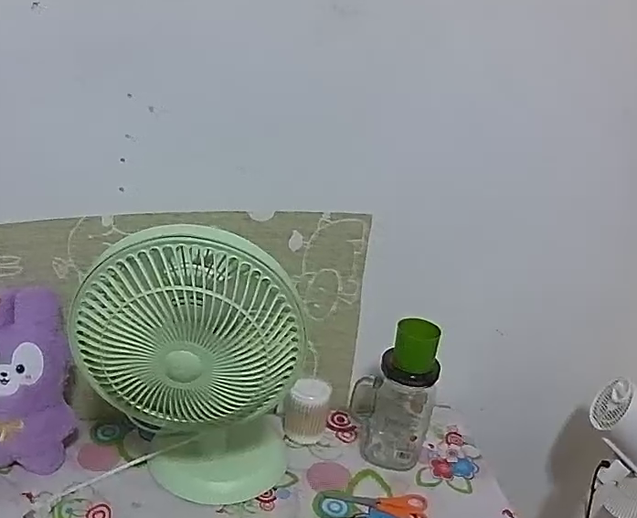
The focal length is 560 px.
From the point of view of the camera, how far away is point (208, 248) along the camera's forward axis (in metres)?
0.447

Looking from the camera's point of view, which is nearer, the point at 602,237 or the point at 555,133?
the point at 555,133

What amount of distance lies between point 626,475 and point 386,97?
0.687 meters

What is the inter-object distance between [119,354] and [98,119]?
0.914 feet

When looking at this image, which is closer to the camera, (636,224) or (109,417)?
(109,417)

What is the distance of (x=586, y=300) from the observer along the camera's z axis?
845mm

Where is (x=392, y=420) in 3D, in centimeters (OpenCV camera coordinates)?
(9.2, 18.7, 64.9)

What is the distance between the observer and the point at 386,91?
25.74 inches

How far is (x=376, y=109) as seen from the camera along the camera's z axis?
65.8cm

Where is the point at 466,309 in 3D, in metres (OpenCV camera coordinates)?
(0.214, 0.064, 0.793)

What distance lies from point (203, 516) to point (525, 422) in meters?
0.604

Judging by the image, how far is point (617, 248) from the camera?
0.826 m

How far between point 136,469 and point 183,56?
48.7 centimetres

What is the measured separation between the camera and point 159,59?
0.575m

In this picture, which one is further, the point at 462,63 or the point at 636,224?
the point at 636,224

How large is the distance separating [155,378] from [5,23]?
420 millimetres

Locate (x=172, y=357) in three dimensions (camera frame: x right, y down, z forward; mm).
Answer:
(-124, 83, 459)

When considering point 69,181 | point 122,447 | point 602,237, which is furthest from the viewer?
point 602,237

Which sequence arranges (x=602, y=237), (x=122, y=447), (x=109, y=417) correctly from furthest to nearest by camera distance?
1. (x=602, y=237)
2. (x=109, y=417)
3. (x=122, y=447)

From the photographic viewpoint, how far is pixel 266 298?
470 mm

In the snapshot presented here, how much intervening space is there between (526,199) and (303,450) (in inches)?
18.13

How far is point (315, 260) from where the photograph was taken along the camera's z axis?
2.326 ft

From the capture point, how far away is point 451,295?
0.778 m
